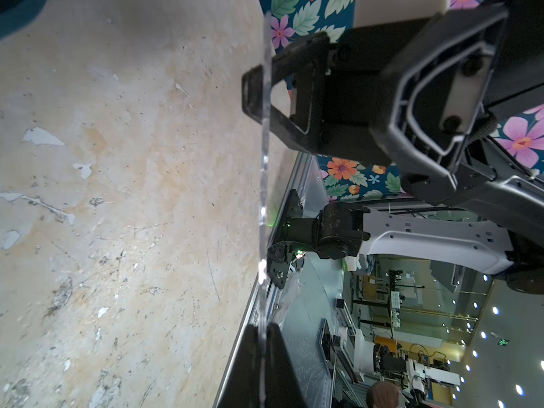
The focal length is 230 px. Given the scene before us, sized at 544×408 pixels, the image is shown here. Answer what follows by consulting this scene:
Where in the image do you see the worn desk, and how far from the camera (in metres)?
(91, 211), 0.172 metres

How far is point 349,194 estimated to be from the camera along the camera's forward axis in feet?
2.54

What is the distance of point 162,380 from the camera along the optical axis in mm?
216

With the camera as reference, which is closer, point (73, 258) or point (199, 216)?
point (73, 258)

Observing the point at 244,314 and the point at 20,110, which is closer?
the point at 20,110

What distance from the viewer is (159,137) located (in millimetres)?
230

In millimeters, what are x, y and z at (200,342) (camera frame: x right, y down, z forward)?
(-83, 150, 260)

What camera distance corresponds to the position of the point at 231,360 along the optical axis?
29.8 centimetres

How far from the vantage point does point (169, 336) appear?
22.5 cm

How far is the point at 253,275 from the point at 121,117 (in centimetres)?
26.6

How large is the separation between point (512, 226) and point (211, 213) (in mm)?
326

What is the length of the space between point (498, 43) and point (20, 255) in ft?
0.84

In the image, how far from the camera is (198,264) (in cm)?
26.5

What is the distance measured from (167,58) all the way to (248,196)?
0.648ft

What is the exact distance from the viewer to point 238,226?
0.34 m

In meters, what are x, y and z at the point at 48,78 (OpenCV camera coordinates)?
(-0.157, -0.083, 0.154)

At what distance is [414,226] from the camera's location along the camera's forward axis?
0.35 metres

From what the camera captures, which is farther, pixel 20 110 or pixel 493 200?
pixel 493 200
